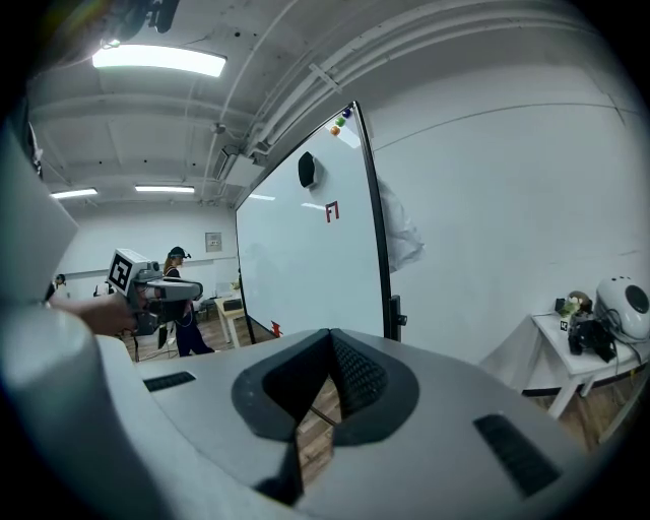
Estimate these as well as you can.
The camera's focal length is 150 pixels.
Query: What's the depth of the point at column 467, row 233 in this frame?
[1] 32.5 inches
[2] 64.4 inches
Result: [1] 32.5 inches
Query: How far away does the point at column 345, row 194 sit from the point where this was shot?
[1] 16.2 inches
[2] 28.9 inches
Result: [1] 16.2 inches
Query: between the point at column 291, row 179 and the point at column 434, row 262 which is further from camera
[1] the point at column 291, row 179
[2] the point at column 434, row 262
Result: [2] the point at column 434, row 262
